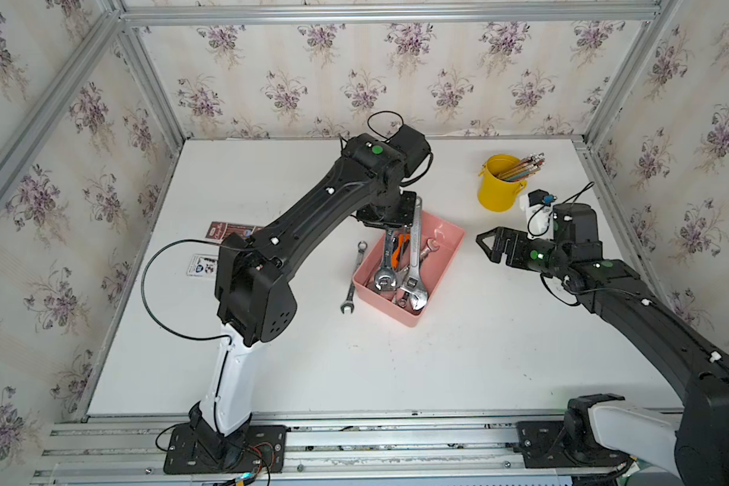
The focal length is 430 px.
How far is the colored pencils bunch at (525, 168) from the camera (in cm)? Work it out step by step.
Real size ≈ 9.9 cm
Edges: (506, 180), (544, 156)
Size in pixels = √((544 − 506)² + (180 − 156)²) = 45 px
Distance from the camera = focal length × real size / size in pixels = 430 × 9.9 / 45 = 94.6 cm
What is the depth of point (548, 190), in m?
0.803
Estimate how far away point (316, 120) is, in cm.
122.1
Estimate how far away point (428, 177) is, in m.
0.722
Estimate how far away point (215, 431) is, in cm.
62.6
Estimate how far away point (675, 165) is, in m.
0.976
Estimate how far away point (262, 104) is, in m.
1.173
